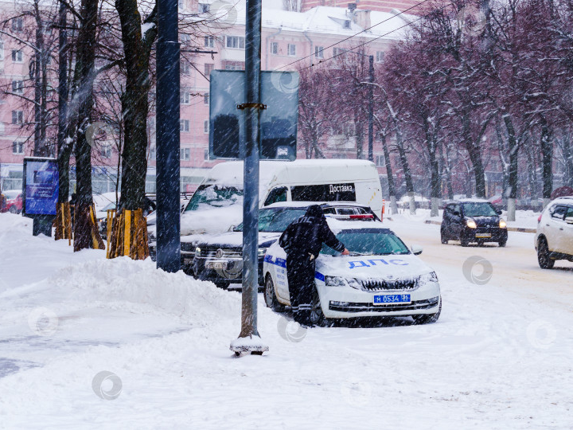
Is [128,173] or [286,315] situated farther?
[128,173]

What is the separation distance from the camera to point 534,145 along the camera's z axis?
6467cm

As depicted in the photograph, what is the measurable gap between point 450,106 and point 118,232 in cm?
3484

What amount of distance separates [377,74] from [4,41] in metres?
38.0

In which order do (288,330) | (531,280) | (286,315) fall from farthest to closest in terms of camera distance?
(531,280) → (286,315) → (288,330)

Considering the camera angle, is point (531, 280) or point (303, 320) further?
point (531, 280)

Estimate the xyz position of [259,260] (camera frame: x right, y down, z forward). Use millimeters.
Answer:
(-455, 781, 14385)

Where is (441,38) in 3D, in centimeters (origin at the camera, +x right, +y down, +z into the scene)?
(845, -963, 4616)

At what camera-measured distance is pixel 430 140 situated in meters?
52.4

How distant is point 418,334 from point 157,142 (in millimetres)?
4180

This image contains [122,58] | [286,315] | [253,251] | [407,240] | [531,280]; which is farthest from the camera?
[407,240]

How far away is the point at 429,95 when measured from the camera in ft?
153

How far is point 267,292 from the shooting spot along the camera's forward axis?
12.8 metres

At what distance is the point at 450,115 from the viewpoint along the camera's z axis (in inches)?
1900

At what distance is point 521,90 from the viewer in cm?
3499

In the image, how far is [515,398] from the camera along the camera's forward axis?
21.7 feet

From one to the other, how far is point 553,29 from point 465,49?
1297 centimetres

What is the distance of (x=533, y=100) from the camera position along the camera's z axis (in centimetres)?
3437

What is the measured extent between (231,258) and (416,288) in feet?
14.9

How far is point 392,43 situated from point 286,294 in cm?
5515

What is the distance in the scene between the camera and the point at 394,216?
52.7m

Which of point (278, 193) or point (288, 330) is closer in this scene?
point (288, 330)

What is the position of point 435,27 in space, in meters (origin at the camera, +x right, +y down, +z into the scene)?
(8.69, -10.92, 49.23)
